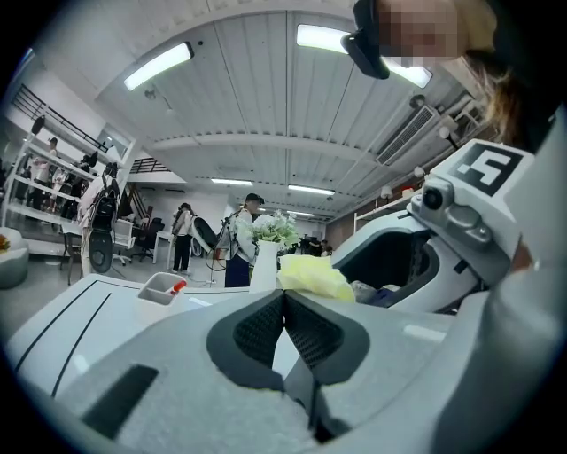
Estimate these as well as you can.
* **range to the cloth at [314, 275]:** 8 cm
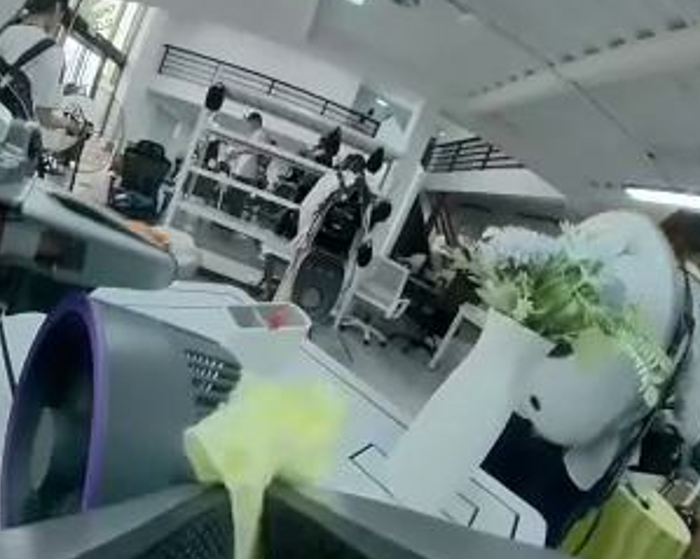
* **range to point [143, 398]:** 11 cm
